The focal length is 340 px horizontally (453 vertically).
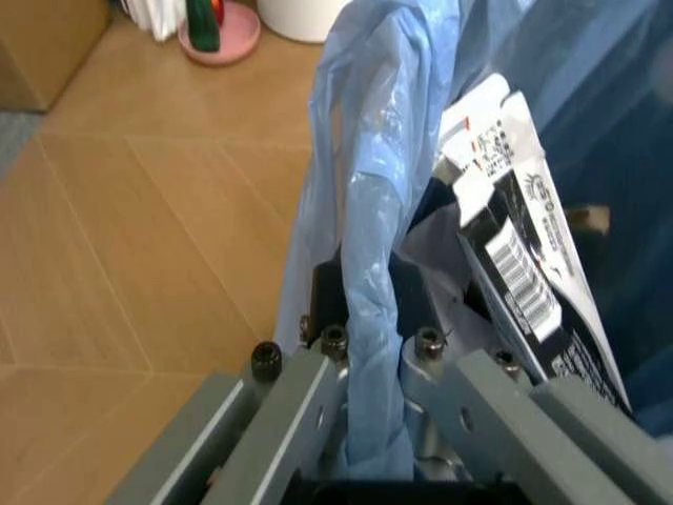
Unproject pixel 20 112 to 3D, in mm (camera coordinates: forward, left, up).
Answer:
(767, 707, 243)

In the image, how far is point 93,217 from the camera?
2.095ft

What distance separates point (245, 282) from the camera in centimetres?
58.3

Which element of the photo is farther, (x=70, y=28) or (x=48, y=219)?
(x=70, y=28)

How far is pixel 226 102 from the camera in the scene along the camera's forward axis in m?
0.807

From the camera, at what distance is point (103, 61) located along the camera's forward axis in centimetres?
87.1

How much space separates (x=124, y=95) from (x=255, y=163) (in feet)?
1.226

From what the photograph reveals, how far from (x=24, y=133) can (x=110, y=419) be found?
582 millimetres

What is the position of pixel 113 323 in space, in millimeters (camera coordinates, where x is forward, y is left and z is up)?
(542, 353, -81)

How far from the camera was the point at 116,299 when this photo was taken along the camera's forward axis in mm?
562

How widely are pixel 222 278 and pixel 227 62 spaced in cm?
50.7

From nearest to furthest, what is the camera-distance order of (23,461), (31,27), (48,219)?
(23,461) < (48,219) < (31,27)

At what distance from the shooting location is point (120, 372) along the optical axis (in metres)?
0.506

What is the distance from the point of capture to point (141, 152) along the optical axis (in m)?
0.722

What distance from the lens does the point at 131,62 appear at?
874 millimetres

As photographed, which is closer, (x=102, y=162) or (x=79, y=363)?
(x=79, y=363)

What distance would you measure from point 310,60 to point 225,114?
0.261 meters

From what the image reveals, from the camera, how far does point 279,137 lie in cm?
75.8

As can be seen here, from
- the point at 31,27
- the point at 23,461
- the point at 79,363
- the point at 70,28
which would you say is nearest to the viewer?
the point at 23,461

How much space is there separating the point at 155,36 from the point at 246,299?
0.681 m

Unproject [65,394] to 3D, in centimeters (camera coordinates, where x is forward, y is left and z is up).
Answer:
(49.0, 38.7, -14.9)

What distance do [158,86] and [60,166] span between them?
0.253 m

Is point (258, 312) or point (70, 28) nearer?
point (258, 312)
